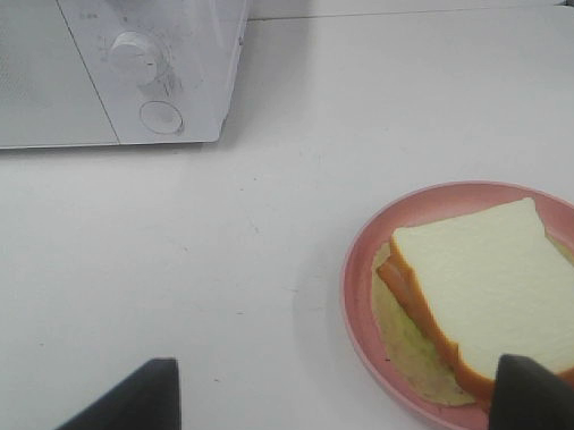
* **the round pink plate @ (364, 260) lateral position vs fingertips:** right 1.1 in
* **claw tip to the sandwich @ (495, 293) distance:** 10.2 in
* **gripper advance to level with the round pink plate @ (364, 260):** 11.2 in
